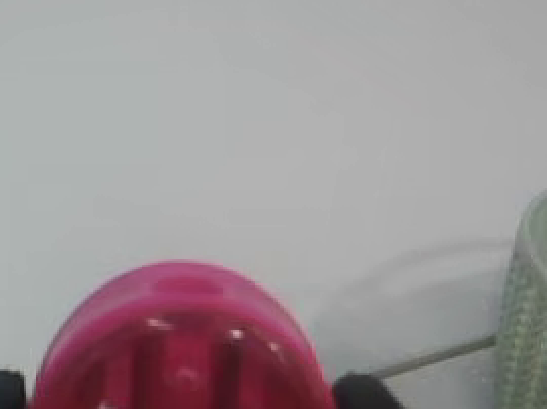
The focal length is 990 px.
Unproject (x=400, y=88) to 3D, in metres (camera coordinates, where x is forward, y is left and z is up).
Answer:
(0.530, -0.065, 0.061)

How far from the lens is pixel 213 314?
10.5 cm

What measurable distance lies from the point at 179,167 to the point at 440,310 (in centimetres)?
13.2

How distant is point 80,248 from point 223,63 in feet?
0.536

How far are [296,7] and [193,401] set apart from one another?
49.9 cm

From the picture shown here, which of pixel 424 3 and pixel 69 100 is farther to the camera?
pixel 424 3

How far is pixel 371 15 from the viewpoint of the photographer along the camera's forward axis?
0.589 meters

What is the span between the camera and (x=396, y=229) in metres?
0.439

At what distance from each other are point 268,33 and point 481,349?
0.239m

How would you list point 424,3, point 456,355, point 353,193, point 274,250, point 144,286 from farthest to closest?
point 424,3
point 353,193
point 274,250
point 456,355
point 144,286

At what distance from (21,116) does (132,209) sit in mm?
85

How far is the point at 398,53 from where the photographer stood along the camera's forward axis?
0.557 metres

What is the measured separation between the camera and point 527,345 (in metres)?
0.299

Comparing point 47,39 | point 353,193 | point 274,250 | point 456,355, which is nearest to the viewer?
point 456,355

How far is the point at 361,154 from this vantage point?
47.9 cm

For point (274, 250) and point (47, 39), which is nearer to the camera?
point (274, 250)

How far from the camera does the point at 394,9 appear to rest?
597mm

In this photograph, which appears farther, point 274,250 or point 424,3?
point 424,3

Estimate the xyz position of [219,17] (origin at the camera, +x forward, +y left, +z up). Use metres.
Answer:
(0.567, 0.031, 0.107)

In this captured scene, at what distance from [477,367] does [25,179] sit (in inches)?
8.01

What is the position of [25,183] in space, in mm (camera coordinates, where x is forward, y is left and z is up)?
(430, 109, 9)

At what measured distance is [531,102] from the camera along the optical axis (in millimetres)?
532

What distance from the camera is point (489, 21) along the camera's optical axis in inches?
23.56
